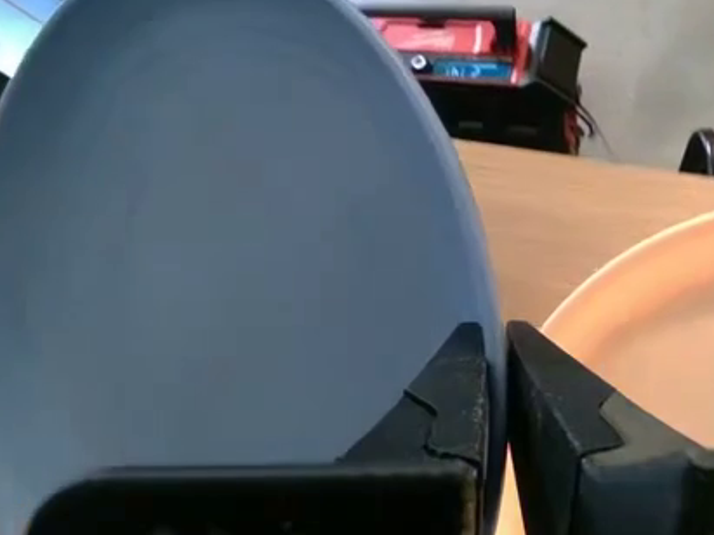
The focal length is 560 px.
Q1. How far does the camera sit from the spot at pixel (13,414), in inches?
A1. 7.2 inches

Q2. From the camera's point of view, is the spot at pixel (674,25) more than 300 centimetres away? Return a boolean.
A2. false

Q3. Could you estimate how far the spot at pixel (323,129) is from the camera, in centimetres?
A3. 13.2 centimetres

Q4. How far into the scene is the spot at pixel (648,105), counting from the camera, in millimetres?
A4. 1228 millimetres

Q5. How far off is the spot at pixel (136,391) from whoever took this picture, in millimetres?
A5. 170 millimetres

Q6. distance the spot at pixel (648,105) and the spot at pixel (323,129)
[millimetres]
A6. 1344 millimetres

